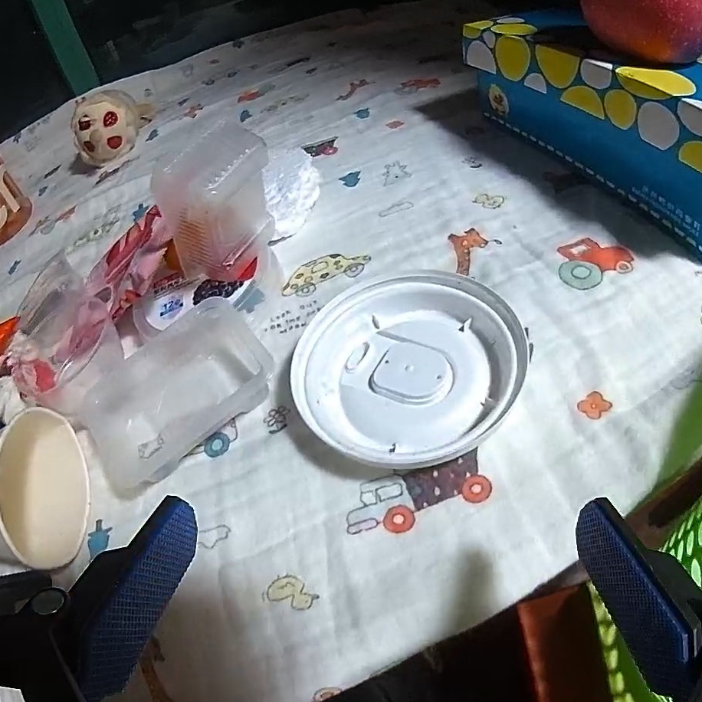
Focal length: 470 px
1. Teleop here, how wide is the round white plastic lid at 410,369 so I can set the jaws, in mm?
100 millimetres
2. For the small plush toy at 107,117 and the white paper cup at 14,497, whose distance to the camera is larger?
the small plush toy
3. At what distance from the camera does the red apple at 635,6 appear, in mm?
It's 157 millimetres away.
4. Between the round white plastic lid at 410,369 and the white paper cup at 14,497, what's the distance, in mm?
It's about 196 millimetres.
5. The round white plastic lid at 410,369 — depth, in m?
I'd say 0.206 metres.
